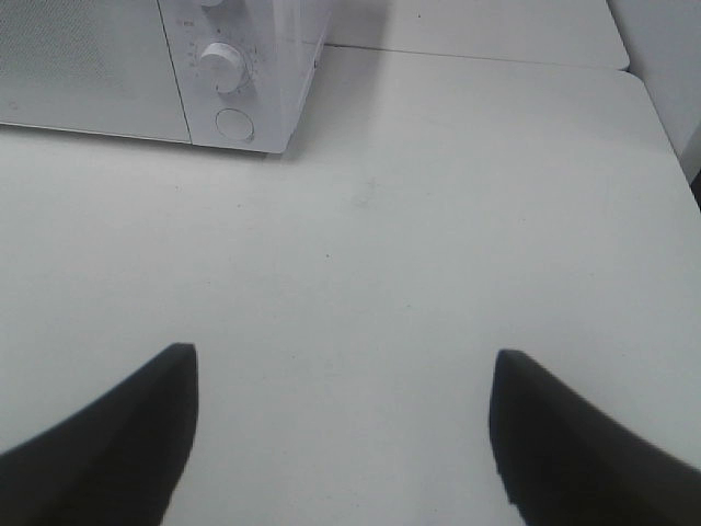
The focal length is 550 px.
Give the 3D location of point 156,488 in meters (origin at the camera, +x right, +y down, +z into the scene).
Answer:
(-0.033, 0.042, 0.095)

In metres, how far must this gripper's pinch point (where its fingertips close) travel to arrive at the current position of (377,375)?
0.27

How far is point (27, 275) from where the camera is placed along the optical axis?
1.415ft

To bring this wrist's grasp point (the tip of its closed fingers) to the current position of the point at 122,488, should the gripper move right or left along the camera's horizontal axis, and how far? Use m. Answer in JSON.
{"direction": "left", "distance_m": 0.033}

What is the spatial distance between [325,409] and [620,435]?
291mm

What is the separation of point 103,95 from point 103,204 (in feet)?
0.32

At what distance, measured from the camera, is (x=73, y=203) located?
48.7cm

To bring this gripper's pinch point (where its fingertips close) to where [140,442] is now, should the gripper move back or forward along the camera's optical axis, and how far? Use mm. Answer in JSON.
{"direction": "back", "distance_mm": 34}

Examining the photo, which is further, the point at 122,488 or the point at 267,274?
the point at 267,274

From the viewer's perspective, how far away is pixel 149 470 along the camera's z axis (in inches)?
3.59

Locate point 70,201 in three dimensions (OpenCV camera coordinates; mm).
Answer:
(-249, -37, 490)

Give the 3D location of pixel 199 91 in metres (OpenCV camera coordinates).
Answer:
(-0.132, -0.131, 0.479)

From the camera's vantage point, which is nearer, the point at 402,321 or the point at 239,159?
the point at 402,321

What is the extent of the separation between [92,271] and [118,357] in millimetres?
88

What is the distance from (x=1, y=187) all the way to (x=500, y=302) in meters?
0.45

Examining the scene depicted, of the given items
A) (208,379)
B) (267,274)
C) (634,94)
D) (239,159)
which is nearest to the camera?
(208,379)

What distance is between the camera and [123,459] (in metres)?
0.08

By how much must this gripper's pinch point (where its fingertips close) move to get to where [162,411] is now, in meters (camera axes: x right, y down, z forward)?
(-0.033, -0.002, -0.026)

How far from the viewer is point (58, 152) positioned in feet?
1.75

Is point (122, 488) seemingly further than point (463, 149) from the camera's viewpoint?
No

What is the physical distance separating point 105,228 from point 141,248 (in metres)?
0.04

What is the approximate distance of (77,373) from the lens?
0.38 meters

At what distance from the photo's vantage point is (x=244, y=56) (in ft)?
1.47

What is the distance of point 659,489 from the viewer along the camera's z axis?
7.1cm

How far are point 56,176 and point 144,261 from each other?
5.73 inches

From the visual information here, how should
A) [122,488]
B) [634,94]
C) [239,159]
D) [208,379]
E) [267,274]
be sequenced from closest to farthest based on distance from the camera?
[122,488] < [208,379] < [267,274] < [239,159] < [634,94]

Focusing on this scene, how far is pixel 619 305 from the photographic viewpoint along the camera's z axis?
425mm
